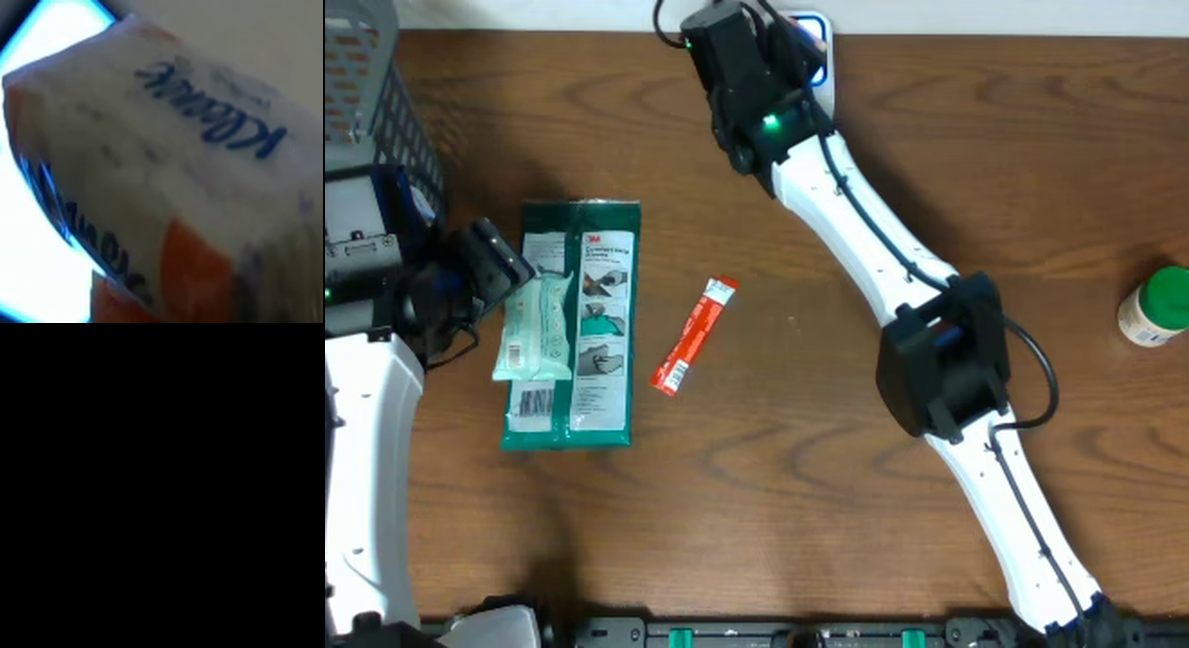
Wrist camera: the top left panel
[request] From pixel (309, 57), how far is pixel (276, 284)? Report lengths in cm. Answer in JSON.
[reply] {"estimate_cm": 18.6}
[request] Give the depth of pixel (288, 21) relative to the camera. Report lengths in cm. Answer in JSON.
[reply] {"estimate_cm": 23.0}
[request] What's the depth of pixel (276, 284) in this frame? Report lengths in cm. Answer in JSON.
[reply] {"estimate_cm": 6.7}
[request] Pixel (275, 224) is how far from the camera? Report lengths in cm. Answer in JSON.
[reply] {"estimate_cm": 6.8}
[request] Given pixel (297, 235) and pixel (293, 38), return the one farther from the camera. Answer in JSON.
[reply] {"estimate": "pixel (293, 38)"}
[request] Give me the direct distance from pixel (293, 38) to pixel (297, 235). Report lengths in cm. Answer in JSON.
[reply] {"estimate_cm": 18.1}
